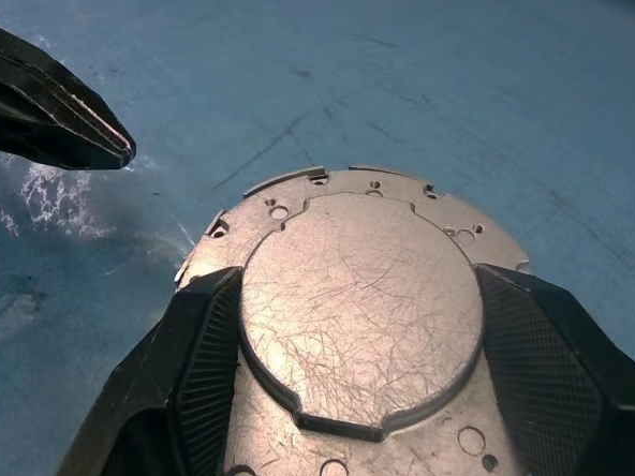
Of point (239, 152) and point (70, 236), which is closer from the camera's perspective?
point (70, 236)

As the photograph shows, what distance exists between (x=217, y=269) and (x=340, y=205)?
37 millimetres

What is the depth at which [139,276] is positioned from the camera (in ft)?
0.475

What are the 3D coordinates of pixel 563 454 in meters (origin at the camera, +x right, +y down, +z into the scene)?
(0.040, 0.035, 0.069)

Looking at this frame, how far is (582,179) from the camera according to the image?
19.2cm

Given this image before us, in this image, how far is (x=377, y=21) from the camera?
0.960 ft

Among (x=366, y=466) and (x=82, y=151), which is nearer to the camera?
(x=366, y=466)

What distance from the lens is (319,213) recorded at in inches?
4.51

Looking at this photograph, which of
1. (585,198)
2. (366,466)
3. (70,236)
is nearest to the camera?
(366,466)

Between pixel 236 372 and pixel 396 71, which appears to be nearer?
pixel 236 372

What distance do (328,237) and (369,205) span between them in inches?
0.64

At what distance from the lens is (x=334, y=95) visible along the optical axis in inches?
8.85

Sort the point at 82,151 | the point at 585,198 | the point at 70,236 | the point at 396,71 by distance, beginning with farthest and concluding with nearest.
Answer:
1. the point at 396,71
2. the point at 585,198
3. the point at 70,236
4. the point at 82,151

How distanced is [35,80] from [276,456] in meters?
0.116

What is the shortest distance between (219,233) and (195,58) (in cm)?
16.7

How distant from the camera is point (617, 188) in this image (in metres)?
0.189

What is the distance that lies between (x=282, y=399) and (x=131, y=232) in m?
0.100

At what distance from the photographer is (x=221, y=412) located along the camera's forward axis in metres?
0.081

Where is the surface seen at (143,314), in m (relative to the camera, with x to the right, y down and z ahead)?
(-0.056, 0.025, 0.136)

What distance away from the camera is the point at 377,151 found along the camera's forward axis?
19.7cm

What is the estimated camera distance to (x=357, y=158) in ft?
0.631

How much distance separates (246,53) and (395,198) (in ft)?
0.563

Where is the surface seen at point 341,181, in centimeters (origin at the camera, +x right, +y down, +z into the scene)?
(0.7, -1.7, 12.9)
